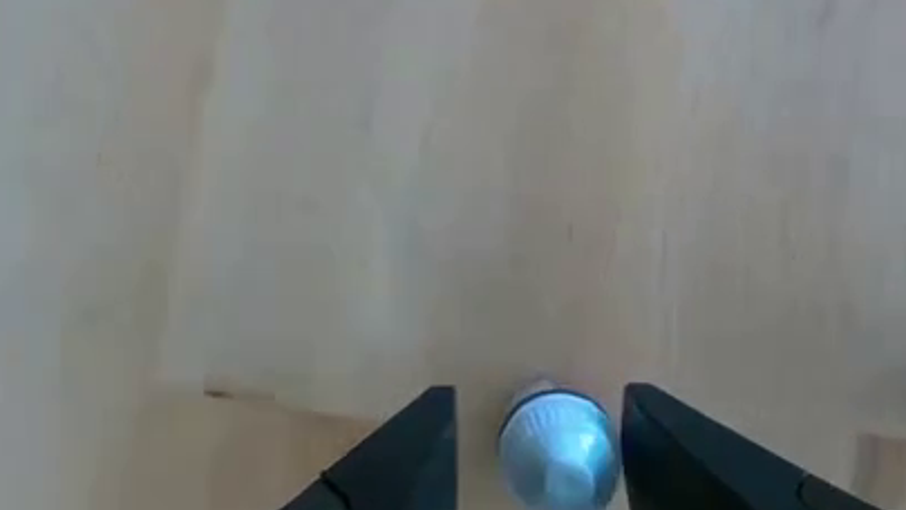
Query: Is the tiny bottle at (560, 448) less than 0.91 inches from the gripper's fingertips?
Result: Yep
